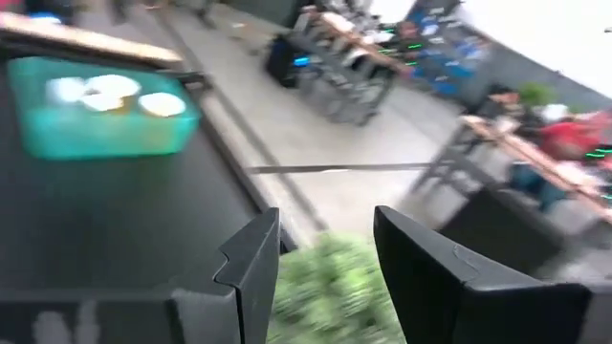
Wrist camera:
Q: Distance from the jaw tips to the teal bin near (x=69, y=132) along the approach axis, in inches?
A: 9.6
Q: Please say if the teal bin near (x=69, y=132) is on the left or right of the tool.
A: left
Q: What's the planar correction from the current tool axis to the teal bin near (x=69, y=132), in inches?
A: left 10.8, then down 1.1
